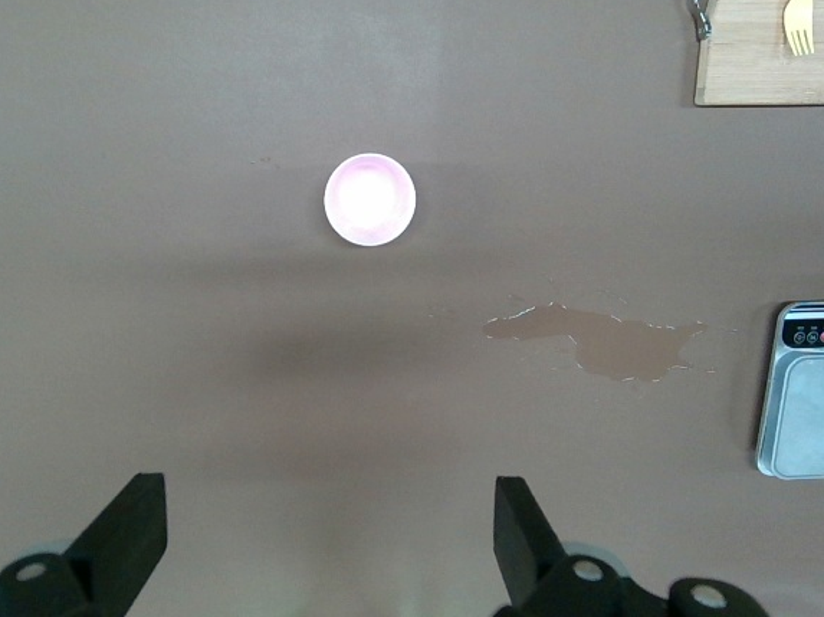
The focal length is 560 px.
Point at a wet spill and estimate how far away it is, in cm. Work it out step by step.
Location: (617, 350)
Endpoints: (588, 372), (596, 313)
Size in the image = √((596 − 588)² + (372 − 313)²) = 60 px
Actual size ≈ 6.5 cm
Distance = focal length × actual size / size in the image = 560 × 6.5 / 60 = 60.7 cm
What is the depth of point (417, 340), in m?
0.583
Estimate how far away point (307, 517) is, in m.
0.627
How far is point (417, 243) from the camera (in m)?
0.558
